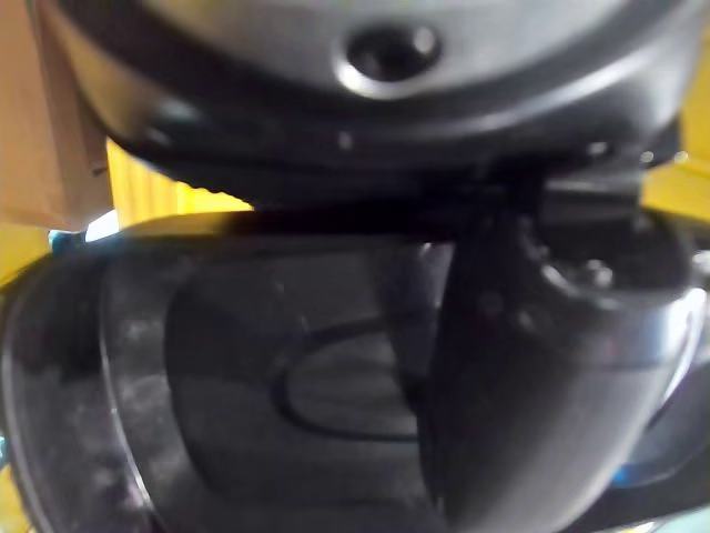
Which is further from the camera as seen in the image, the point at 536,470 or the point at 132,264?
the point at 132,264

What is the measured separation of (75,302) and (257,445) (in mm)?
61

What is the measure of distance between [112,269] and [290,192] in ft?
0.18

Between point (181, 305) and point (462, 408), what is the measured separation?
76 mm

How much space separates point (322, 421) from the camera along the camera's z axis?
0.322 ft

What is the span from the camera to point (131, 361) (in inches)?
3.66

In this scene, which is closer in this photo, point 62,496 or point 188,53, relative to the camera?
point 188,53

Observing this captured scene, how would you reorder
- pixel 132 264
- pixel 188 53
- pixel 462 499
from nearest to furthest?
pixel 188 53, pixel 462 499, pixel 132 264

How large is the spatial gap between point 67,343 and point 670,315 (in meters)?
0.12

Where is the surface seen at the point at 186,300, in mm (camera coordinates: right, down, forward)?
(-50, 5, 90)

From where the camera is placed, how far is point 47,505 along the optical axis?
74 millimetres

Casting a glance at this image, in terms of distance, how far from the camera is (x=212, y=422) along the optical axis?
99 millimetres

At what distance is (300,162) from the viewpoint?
5.6cm

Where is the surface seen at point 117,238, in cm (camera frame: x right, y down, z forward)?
(-5.7, -1.0, 7.5)

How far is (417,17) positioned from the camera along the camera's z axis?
0.195 feet

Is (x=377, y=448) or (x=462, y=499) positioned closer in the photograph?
(x=462, y=499)

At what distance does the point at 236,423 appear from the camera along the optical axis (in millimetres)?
99

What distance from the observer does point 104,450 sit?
0.09 m

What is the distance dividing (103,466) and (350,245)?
0.09 meters

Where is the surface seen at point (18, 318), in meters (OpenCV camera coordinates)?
(-0.073, 0.007, 0.068)

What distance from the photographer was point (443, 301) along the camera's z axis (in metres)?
0.07

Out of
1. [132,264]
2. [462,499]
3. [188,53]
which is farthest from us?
[132,264]
